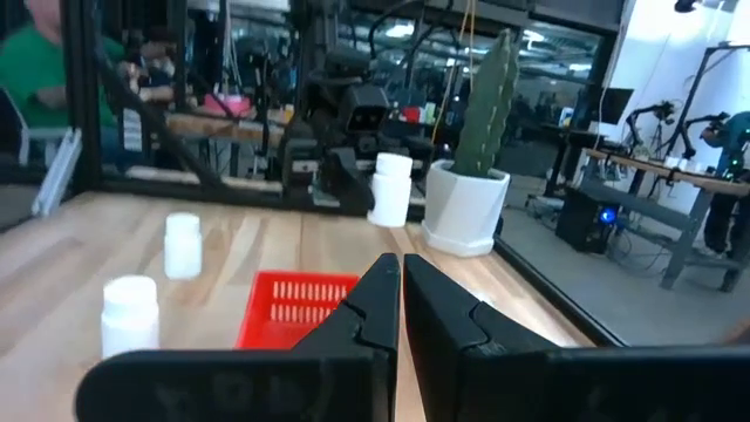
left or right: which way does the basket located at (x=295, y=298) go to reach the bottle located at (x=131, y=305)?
left

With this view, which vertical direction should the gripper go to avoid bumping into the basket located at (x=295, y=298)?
up

